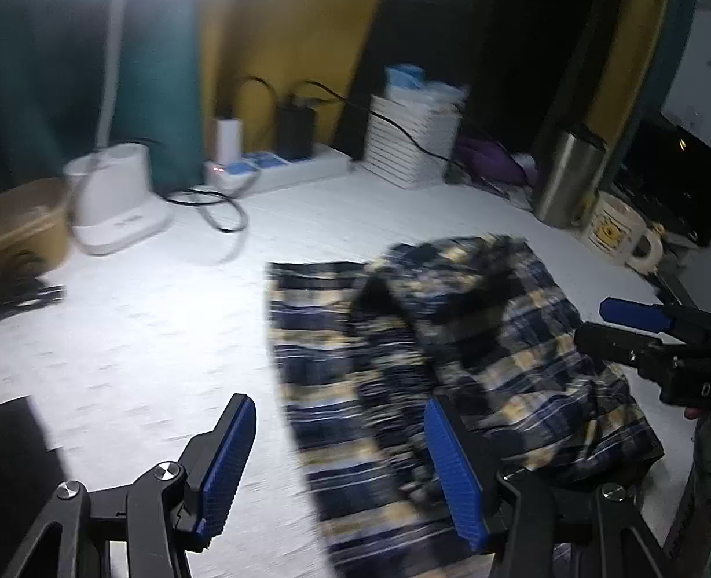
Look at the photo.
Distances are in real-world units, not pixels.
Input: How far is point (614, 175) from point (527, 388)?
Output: 97.4 centimetres
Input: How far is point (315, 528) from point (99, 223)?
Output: 33.7 centimetres
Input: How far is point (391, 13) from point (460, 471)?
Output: 56.4 centimetres
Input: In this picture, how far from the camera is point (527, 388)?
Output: 21.1 centimetres
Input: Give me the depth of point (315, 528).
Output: 15.0 centimetres
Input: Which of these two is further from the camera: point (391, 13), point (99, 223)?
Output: point (391, 13)
